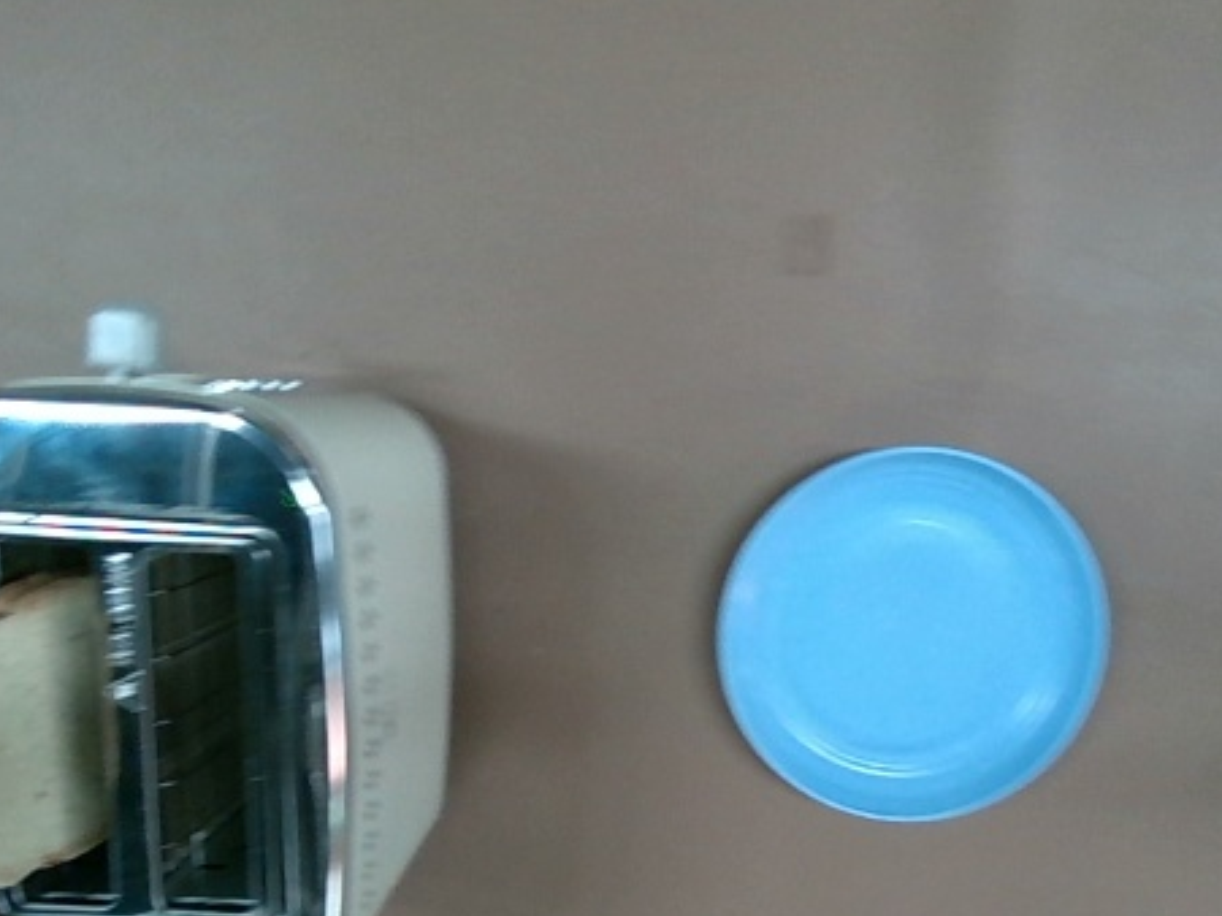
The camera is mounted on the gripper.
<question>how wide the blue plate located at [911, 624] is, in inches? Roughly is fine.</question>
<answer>8 inches</answer>
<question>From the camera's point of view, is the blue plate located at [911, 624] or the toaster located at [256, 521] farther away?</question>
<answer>The blue plate</answer>
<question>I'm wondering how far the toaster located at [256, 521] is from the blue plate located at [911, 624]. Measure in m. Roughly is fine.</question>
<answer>0.33 metres</answer>
